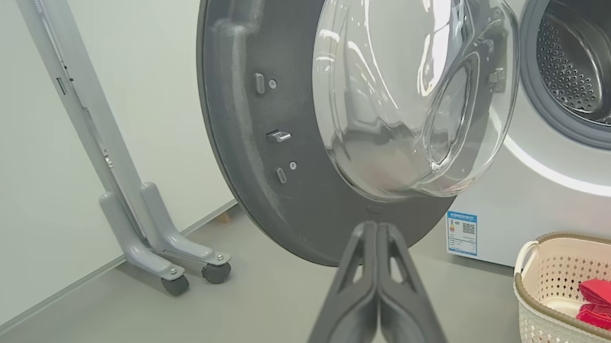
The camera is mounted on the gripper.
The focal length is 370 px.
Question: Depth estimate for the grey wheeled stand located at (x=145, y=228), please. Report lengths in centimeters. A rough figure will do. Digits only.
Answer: 89

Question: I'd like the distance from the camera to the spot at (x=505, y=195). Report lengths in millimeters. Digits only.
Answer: 677

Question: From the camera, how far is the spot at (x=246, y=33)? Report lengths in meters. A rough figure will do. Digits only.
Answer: 0.30

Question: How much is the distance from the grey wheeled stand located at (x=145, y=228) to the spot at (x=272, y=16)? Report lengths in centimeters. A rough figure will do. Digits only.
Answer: 71

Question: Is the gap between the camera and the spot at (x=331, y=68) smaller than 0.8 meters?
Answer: Yep.

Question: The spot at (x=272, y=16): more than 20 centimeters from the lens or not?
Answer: Yep.

